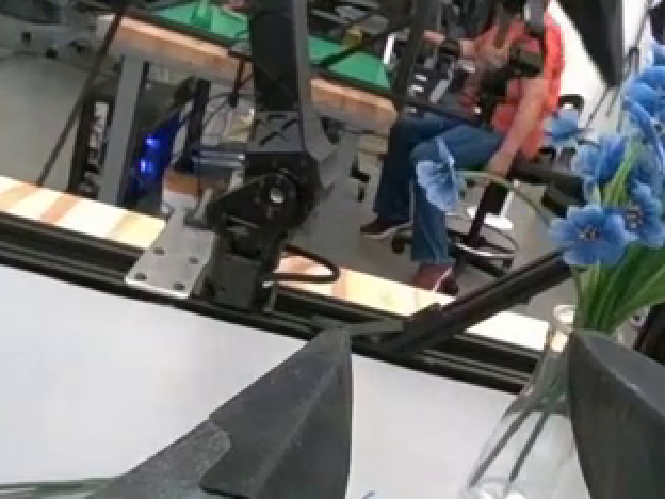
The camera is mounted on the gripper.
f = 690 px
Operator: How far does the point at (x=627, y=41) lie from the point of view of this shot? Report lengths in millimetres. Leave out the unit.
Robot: 393
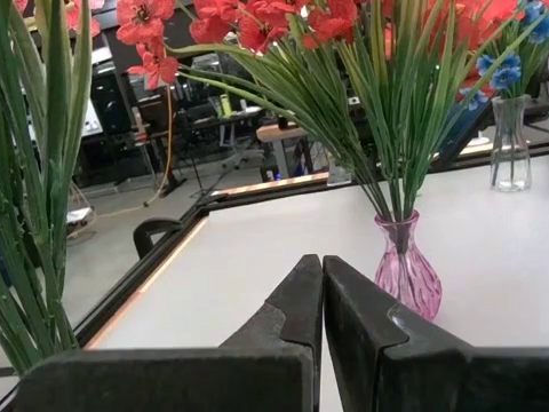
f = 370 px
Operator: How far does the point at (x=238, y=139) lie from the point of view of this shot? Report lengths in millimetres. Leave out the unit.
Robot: 4954
